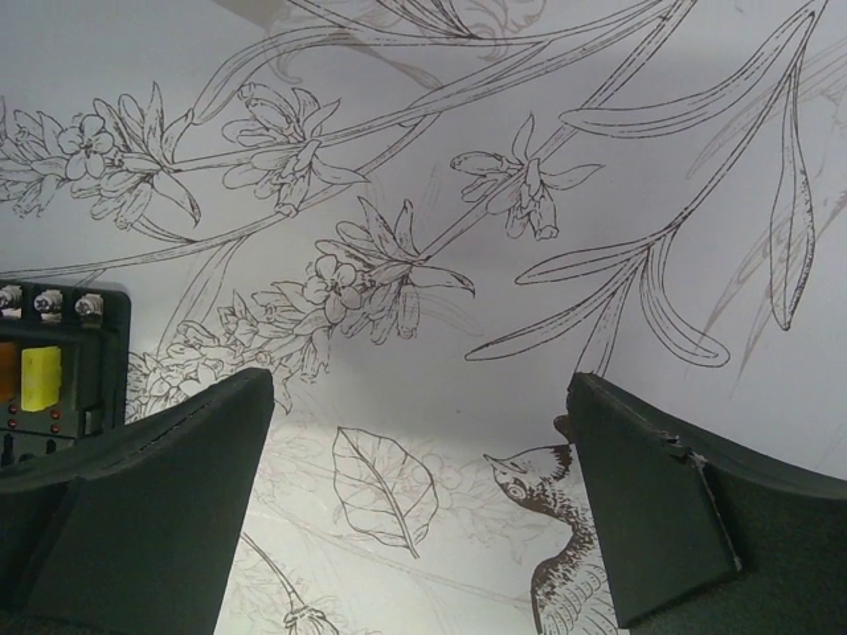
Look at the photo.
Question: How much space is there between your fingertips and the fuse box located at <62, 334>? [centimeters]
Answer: 11.3 centimeters

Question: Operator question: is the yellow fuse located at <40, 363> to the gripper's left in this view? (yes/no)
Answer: yes

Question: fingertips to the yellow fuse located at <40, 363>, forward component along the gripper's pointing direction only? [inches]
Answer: 0.3 inches

